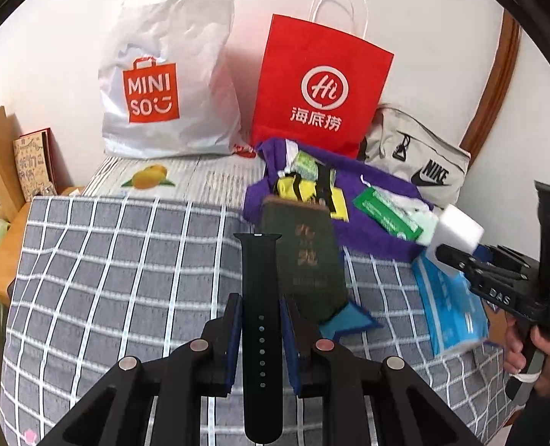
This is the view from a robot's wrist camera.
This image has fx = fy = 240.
The depth at the surface at (x=222, y=261) is 10 inches.
Along the optical axis, the surface at (x=392, y=136) lies beyond the surface at (x=414, y=375) by 15 inches.
Of the surface at (x=385, y=320) and the surface at (x=291, y=265), the lower depth value goes to the surface at (x=291, y=265).
The distance between the lens and the surface at (x=106, y=192) is 11 inches.
